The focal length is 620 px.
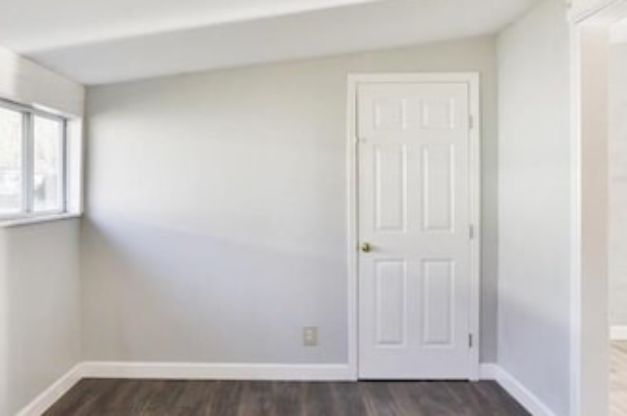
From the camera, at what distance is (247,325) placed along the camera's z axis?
4479 millimetres

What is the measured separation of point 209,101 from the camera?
440 cm

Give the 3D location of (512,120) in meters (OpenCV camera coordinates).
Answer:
(1.29, -0.59, 4.33)

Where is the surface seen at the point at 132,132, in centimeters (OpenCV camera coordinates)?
(-133, -56, 437)

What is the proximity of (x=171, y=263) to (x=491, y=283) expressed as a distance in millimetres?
2280

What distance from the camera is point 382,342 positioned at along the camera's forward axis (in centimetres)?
457

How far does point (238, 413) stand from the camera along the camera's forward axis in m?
3.80

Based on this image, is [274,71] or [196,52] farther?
[274,71]

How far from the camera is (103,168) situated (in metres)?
4.37

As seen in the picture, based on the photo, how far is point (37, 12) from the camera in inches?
101

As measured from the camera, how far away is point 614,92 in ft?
18.7

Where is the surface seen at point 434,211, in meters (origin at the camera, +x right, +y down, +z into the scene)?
(0.83, 0.02, 4.58)

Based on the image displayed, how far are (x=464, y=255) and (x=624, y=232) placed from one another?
6.48ft

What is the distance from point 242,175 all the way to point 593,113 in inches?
87.4

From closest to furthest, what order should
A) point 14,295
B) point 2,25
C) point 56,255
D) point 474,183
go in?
1. point 2,25
2. point 14,295
3. point 56,255
4. point 474,183

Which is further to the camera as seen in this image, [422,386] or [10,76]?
[422,386]

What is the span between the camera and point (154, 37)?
329cm

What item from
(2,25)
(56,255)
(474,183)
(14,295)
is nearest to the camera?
(2,25)

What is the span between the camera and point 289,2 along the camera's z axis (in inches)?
120

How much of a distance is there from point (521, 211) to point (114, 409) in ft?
9.32

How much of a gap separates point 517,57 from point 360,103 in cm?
105

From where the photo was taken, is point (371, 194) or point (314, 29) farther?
point (371, 194)

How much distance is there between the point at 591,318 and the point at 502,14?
72.9 inches
